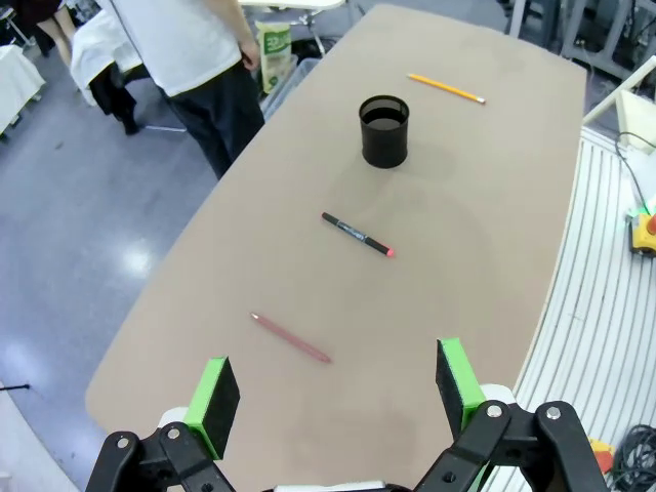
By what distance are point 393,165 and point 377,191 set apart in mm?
59

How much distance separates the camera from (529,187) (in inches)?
23.26

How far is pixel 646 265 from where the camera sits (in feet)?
2.042

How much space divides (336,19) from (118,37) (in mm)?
1532

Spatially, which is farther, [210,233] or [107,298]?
[107,298]

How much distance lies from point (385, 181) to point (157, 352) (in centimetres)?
48.4

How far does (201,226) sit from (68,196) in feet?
7.069

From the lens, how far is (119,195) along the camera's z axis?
78.50 inches

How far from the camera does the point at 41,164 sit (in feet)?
7.614

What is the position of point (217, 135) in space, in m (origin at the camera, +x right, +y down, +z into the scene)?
(-0.444, -0.466, 1.384)

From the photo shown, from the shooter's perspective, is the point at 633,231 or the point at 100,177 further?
the point at 100,177

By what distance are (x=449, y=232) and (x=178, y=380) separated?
0.493 meters

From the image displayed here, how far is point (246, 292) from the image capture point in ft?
1.905

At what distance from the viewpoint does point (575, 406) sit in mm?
544

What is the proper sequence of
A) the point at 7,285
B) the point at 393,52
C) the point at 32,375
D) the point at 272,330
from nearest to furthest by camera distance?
the point at 272,330 → the point at 393,52 → the point at 32,375 → the point at 7,285

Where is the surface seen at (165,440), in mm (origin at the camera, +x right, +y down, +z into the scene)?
(-46, 52, 88)

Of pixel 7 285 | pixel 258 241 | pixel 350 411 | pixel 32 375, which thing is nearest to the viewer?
pixel 350 411

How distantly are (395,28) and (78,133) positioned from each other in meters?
2.658

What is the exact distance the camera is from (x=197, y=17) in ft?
2.670

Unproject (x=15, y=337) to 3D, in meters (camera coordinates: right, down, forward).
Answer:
(-1.994, 0.536, 1.713)

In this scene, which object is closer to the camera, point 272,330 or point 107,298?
point 272,330

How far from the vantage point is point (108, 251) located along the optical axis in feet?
6.038

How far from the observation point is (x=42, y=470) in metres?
1.349
